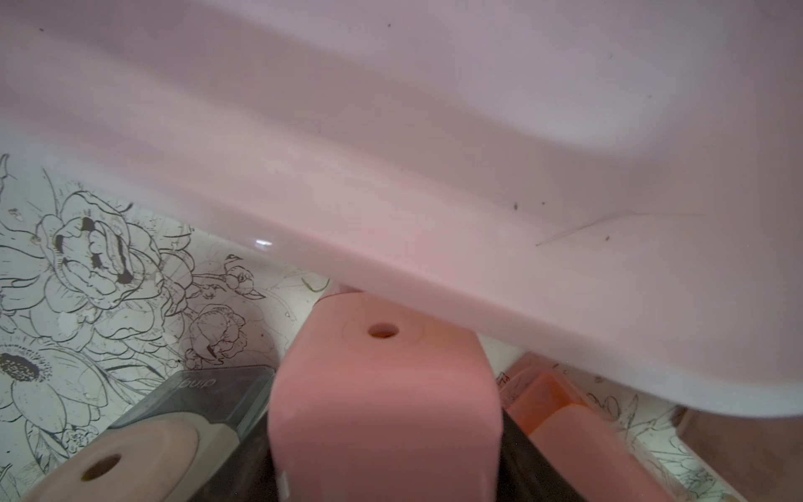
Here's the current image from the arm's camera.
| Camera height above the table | 12.5cm. |
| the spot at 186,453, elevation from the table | 5.2cm. |
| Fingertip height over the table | 4.3cm. |
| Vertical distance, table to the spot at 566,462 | 4.7cm. |
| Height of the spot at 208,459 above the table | 5.1cm. |
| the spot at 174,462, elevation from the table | 5.6cm. |
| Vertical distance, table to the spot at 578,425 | 3.8cm. |
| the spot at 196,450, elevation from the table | 5.0cm. |
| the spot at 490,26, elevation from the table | 0.0cm. |
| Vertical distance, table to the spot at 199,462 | 5.4cm. |
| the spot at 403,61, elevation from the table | 0.0cm. |
